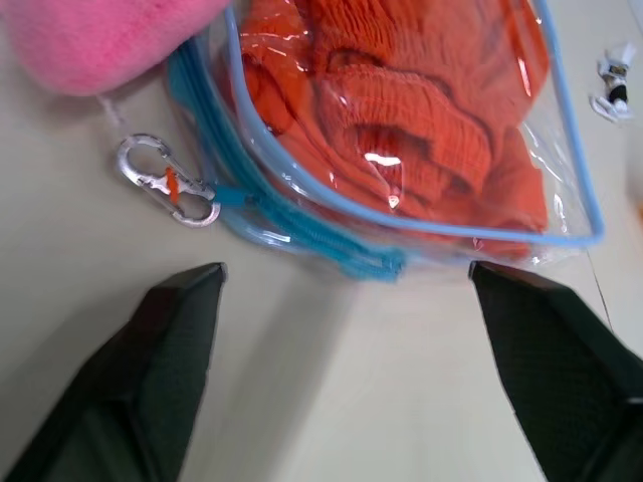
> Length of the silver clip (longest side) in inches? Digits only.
1.4
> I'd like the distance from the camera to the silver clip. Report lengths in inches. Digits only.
4.9
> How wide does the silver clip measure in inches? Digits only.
0.5
